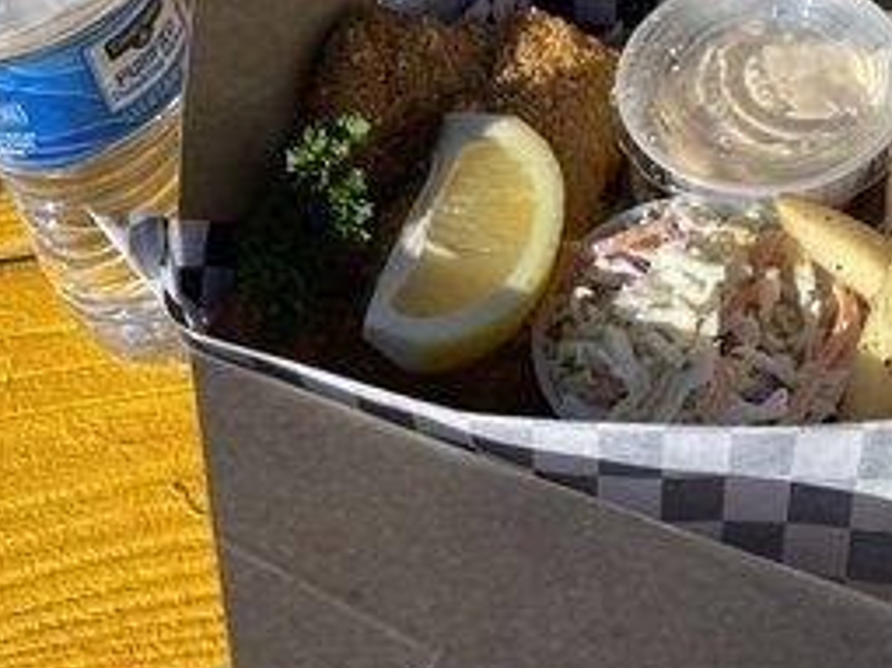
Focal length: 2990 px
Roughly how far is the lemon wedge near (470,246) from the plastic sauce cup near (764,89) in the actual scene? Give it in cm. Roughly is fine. 9 centimeters
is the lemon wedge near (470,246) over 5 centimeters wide No
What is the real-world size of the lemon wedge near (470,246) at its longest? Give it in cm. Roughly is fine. 6 centimeters
